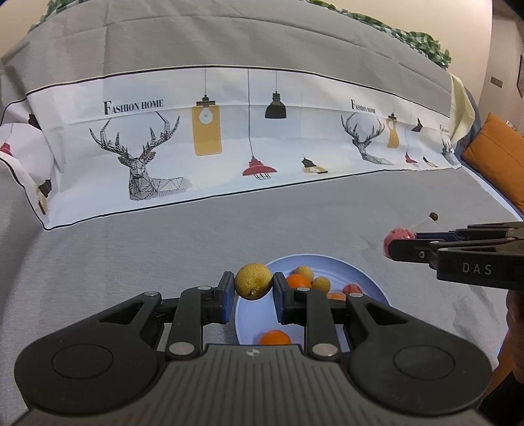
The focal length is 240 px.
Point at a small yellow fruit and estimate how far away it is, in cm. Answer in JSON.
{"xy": [253, 280], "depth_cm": 14.1}
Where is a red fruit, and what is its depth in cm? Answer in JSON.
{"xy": [401, 232], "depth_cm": 19.4}
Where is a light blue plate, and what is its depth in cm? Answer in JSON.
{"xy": [255, 317], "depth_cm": 26.8}
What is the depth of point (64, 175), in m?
0.38
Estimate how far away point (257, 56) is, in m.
0.47
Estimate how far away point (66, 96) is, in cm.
32.6
